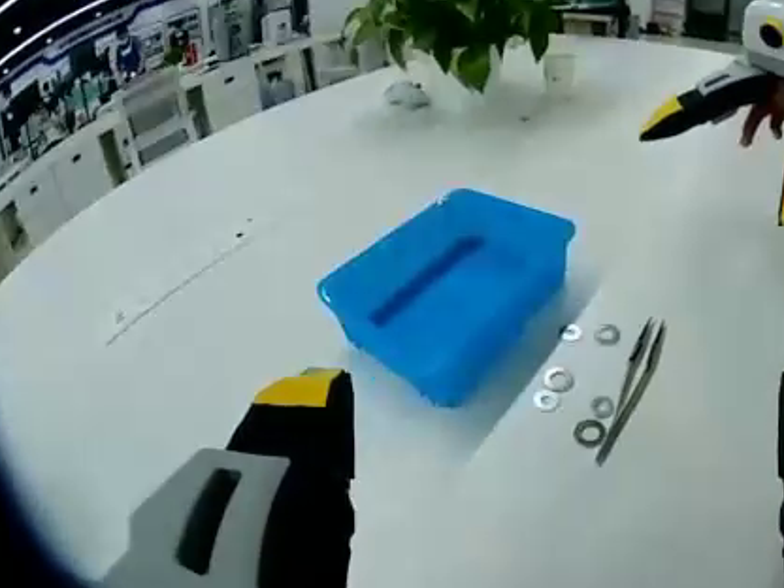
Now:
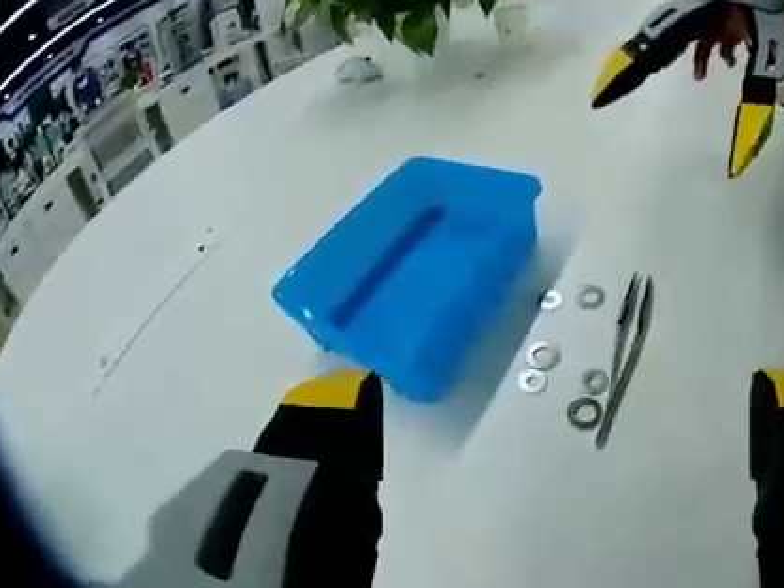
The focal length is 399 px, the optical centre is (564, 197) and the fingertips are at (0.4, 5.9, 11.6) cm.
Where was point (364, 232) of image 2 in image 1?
[408, 249]
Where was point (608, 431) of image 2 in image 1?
[609, 450]
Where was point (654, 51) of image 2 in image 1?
[703, 104]
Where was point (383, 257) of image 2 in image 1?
[421, 273]
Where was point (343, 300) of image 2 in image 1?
[381, 306]
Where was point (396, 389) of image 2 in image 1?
[420, 391]
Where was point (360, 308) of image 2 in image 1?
[396, 315]
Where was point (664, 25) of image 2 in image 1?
[716, 86]
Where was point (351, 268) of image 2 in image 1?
[391, 279]
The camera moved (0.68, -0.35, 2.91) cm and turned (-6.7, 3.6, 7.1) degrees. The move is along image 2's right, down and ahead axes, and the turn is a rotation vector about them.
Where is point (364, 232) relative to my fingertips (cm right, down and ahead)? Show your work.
In image 1: (408, 249)
Lens distortion: too large to triangulate
Estimated depth ≈ 26.7 cm
Right of the camera ≈ -14.7 cm
Down from the camera ≈ 2.6 cm
From the fingertips = (right, down, depth) - fingertips = (-14.7, 2.6, 26.7) - (0.4, 5.9, 11.6) = (-15.1, -3.3, 15.1) cm
Between the fingers? no
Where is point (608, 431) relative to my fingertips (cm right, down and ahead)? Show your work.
In image 1: (609, 450)
Lens distortion: too large to triangulate
Estimated depth ≈ 18.1 cm
Right of the camera ≈ 2.3 cm
Down from the camera ≈ 12.2 cm
From the fingertips = (right, down, depth) - fingertips = (2.3, 12.2, 18.1) - (0.4, 5.9, 11.6) = (1.9, 6.3, 6.5) cm
Between the fingers? no
